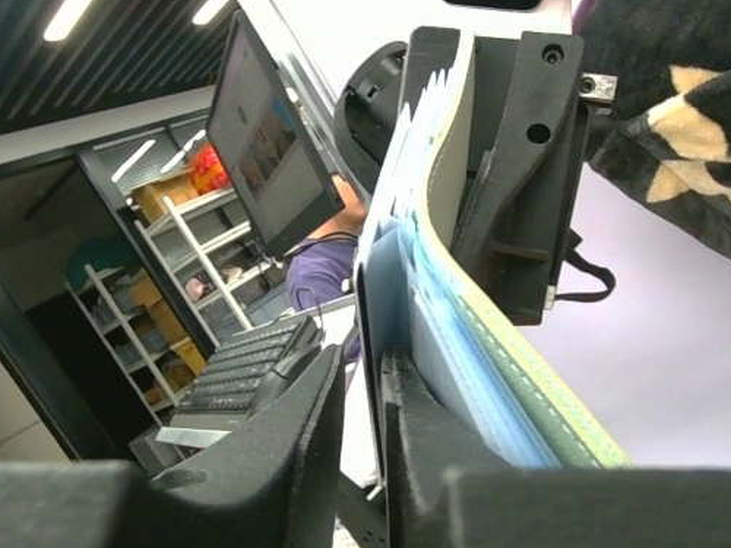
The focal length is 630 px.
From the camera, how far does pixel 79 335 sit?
14.557 feet

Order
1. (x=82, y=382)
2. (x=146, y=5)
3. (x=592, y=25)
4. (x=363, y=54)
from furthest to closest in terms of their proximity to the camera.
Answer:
(x=82, y=382)
(x=146, y=5)
(x=363, y=54)
(x=592, y=25)

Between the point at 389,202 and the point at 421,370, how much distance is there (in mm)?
39

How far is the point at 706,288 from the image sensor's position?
59.4 cm

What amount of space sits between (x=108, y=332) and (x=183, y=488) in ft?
15.917

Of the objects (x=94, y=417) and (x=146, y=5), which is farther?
(x=94, y=417)

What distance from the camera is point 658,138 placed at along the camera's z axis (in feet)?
1.389

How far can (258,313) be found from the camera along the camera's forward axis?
453.4cm

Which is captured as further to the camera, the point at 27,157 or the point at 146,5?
the point at 27,157

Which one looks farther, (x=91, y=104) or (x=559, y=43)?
(x=91, y=104)

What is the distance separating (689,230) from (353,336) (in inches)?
12.29

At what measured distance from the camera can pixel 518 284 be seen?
0.219m

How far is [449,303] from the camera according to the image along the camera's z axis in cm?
12.2

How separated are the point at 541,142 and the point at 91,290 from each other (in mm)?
4795

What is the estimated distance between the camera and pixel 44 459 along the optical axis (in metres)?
3.920

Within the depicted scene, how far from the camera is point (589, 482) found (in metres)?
0.033

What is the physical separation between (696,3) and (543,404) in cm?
36.4

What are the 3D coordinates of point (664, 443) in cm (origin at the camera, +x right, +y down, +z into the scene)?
(33.4, 18.9, 68.5)

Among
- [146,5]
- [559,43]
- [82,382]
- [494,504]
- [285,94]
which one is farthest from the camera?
[82,382]

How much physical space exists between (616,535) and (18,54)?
4093mm

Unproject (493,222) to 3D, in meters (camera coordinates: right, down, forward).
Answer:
(0.038, -0.015, 0.184)

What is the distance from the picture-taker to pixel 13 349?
3.829m

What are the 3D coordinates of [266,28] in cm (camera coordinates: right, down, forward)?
(-11.0, -27.5, 71.0)
